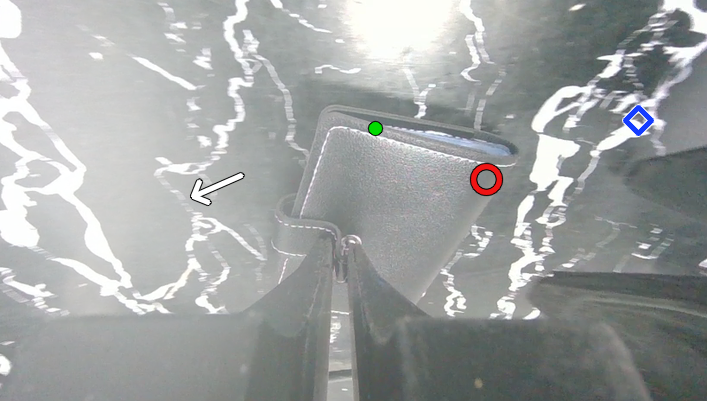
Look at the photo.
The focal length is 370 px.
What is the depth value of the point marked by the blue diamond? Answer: Approximately 151 millimeters
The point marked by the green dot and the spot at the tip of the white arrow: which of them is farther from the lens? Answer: The spot at the tip of the white arrow
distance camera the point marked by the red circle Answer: Approximately 135 millimeters
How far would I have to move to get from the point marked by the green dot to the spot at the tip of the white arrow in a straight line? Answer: Approximately 78 millimeters
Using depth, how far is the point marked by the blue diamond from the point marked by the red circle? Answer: Approximately 73 millimeters
